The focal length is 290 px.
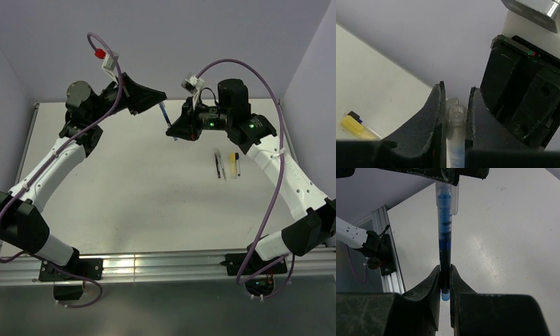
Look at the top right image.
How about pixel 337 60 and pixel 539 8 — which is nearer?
pixel 539 8

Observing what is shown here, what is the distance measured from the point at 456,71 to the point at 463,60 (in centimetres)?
4.5

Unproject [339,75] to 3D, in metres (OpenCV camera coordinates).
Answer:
(-0.250, -0.022, 0.684)

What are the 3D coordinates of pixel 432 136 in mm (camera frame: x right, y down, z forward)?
(-4, 15, 85)

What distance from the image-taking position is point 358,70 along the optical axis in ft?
2.379

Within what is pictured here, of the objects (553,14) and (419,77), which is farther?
(419,77)

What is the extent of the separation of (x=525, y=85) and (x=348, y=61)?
23.94 inches

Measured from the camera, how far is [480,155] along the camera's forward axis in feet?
0.114

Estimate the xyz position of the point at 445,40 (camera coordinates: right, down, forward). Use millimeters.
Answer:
(-5, -121, 793)

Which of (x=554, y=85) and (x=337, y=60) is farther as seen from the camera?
(x=337, y=60)

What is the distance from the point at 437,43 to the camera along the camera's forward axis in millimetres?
803

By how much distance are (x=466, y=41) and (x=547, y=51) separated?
58.8 centimetres

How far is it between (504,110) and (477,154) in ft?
0.594

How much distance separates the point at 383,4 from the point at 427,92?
0.271m

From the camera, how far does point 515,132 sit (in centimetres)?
20.0

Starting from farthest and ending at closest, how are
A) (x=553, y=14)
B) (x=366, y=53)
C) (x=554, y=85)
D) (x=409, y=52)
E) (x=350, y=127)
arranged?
(x=409, y=52), (x=366, y=53), (x=350, y=127), (x=554, y=85), (x=553, y=14)

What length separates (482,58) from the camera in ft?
2.608

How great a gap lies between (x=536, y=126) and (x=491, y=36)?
0.582 m

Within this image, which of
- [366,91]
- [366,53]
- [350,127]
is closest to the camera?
[350,127]

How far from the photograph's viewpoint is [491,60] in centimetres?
20.2

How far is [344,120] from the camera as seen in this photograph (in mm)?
601

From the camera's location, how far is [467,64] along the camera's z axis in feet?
2.675

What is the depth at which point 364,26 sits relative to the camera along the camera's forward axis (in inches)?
32.75
